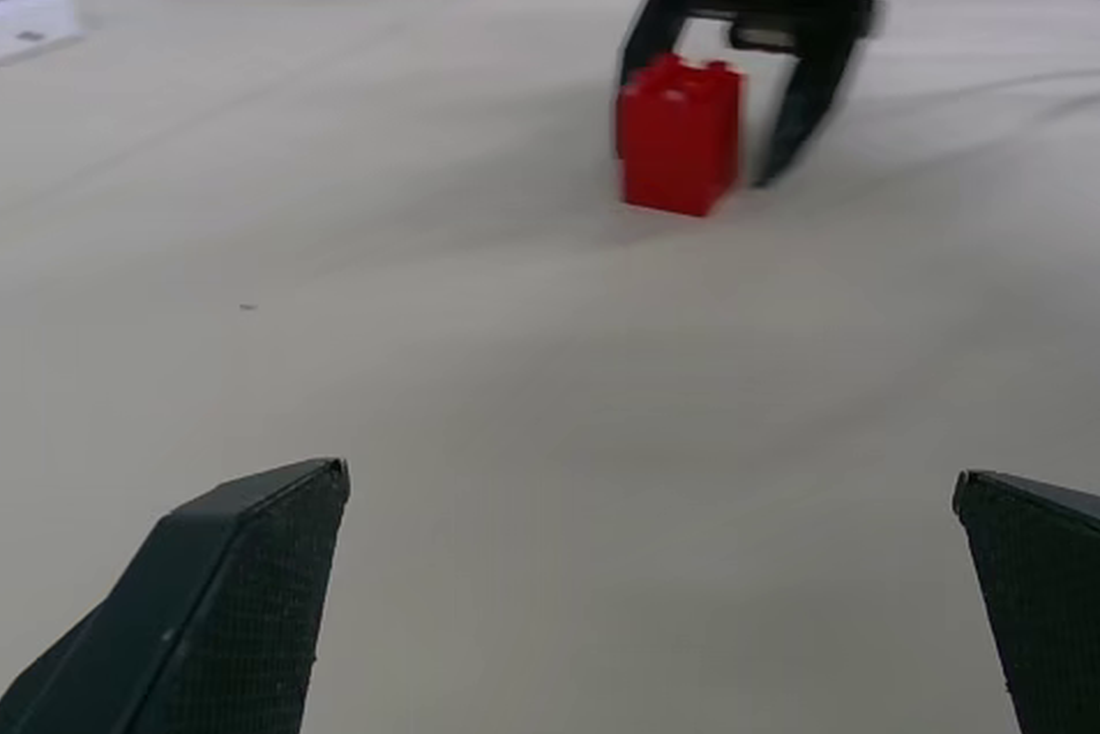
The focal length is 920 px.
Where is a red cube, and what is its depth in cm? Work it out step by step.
Position in the image: (679, 107)
Edges: (674, 210), (680, 60)
Span in the image = √((680 − 674)² + (210 − 60)²) = 150 px
Real span ≈ 4.9 cm
Distance = focal length × real span / span in the image = 920 × 4.9 / 150 = 30.1 cm
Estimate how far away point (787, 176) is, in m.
0.324
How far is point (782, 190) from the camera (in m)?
0.316
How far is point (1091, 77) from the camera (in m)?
0.389
